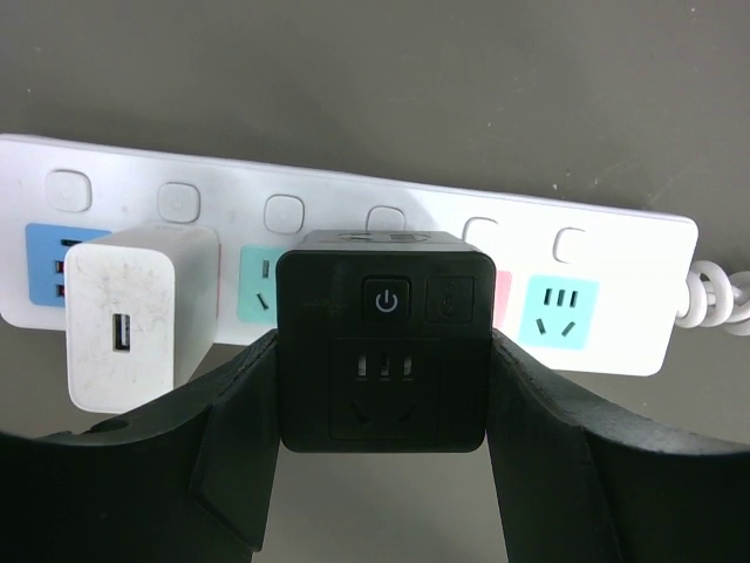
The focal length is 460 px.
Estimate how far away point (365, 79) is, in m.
0.20
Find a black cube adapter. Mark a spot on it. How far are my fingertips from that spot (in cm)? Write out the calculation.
Where the fingertips would meet: pixel (383, 341), depth ≈ 14.9 cm
Black cube adapter: pixel (387, 311), depth ≈ 12.1 cm
Ahead = object depth − fingertip depth = 12.1 − 14.9 = -2.8 cm
Right of the fingertips ≈ 0.1 cm
Down from the fingertips ≈ -1.1 cm
Straight-line distance = √(ahead² + right² + down²) = √((-2.8)² + 0.1² + (-1.1)²) = 3.0 cm
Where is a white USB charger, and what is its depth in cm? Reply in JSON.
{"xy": [142, 284], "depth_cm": 13.6}
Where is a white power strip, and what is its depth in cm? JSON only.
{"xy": [592, 276], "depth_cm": 20.7}
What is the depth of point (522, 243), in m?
0.20
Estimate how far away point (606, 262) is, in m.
0.21
